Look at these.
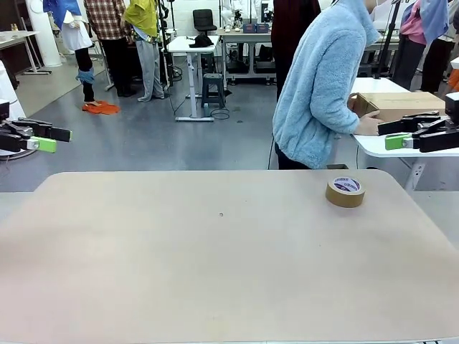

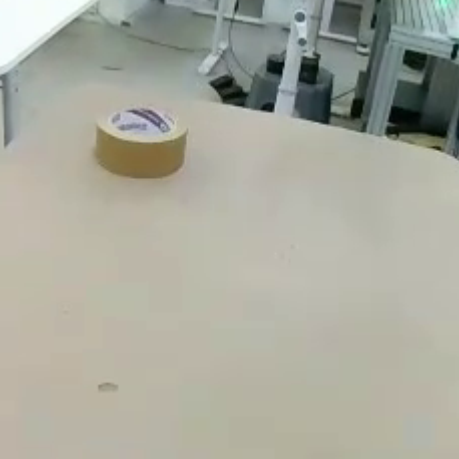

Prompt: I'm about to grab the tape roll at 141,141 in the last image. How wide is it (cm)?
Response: 10.7 centimetres

